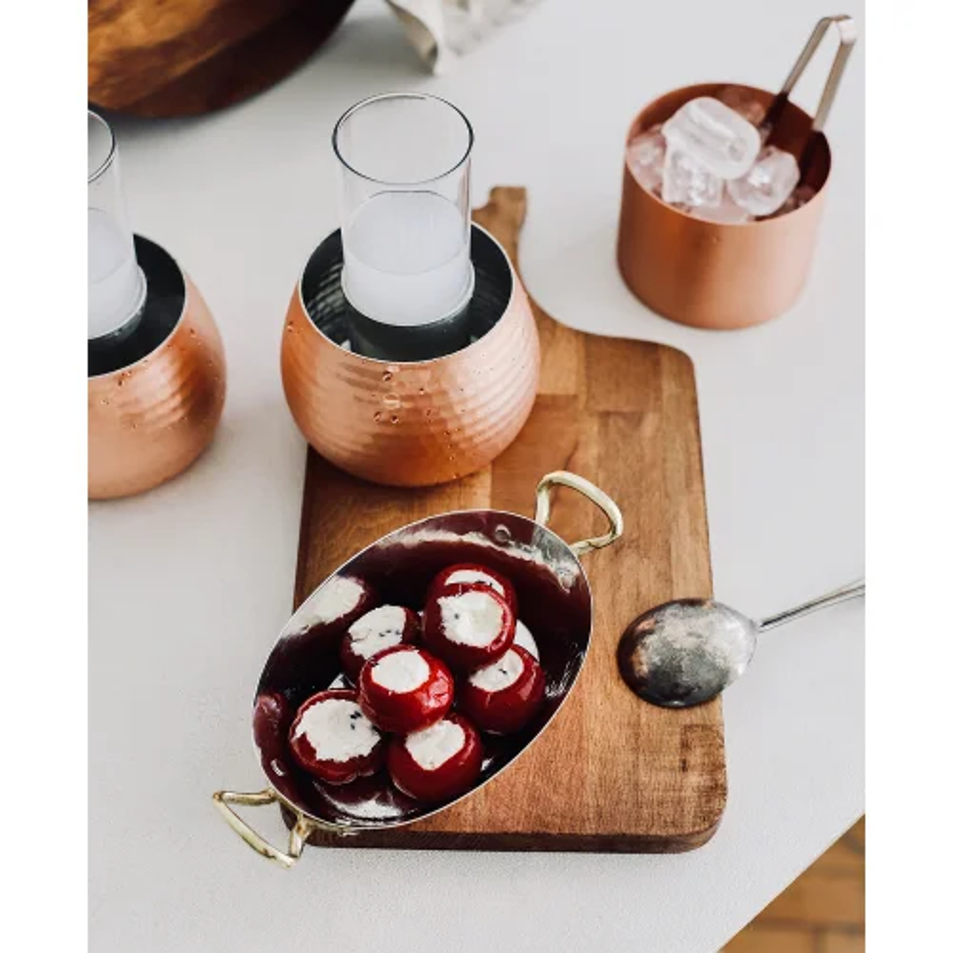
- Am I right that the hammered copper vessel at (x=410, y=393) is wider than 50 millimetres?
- Yes
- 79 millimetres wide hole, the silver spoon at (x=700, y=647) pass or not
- Yes
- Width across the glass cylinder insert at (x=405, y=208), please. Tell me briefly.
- 48 millimetres, roughly.
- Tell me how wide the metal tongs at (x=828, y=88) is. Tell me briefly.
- The metal tongs at (x=828, y=88): about 21 millimetres.
